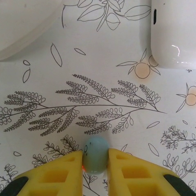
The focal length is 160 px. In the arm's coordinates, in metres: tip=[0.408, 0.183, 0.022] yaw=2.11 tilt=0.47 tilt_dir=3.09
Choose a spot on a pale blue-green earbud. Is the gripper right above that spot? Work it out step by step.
Pale blue-green earbud: at (96, 159)
Going straight down, the gripper lands at: (94, 158)
Gap right in the image ≈ 0.001 m
Gap up in the image ≈ 0.001 m
Image right, in the arm's axes = (cos(yaw), sin(yaw)) = (cos(2.11), sin(2.11)) = (-0.513, 0.858)
Image up, in the arm's axes = (-sin(yaw), cos(yaw)) = (-0.858, -0.513)
Move = gap right * image right + gap up * image up = 0.001 * (-0.513, 0.858) + 0.001 * (-0.858, -0.513) = (-0.001, 0.000) m
Target = tip + move = (0.408, 0.183) + (-0.001, 0.000) = (0.407, 0.183) m
Length of the move = sqrt((-0.001)^2 + 0.000^2) = 0.001 m
Lined up (within 0.02 m)? 0.001 < 0.02, so yes
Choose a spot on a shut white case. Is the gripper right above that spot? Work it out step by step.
Shut white case: at (185, 32)
Going straight down, the gripper lands at: (94, 158)
Gap right in the image ≈ 0.051 m
Gap up in the image ≈ 0.072 m
Image right, in the arm's axes = (cos(yaw), sin(yaw)) = (cos(2.11), sin(2.11)) = (-0.513, 0.858)
Image up, in the arm's axes = (-sin(yaw), cos(yaw)) = (-0.858, -0.513)
Move = gap right * image right + gap up * image up = 0.051 * (-0.513, 0.858) + 0.072 * (-0.858, -0.513) = (-0.088, 0.007) m
Target = tip + move = (0.408, 0.183) + (-0.088, 0.007) = (0.320, 0.190) m
Length of the move = sqrt((-0.088)^2 + 0.007^2) = 0.088 m
Lined up (within 0.02 m)? 0.088 >= 0.02, so no
